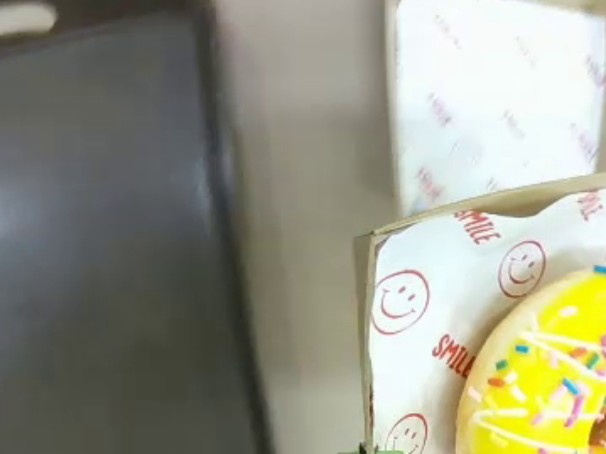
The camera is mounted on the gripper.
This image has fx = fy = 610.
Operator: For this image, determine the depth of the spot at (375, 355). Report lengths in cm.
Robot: I'd say 13.6 cm.
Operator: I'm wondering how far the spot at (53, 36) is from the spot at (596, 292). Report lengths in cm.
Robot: Close to 32.9 cm.
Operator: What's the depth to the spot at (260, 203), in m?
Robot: The depth is 0.354 m.
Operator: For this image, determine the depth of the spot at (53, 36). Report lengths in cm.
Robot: It's 33.9 cm away.
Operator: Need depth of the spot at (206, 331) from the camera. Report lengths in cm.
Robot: Approximately 36.5 cm.
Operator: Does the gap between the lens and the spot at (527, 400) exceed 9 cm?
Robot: yes
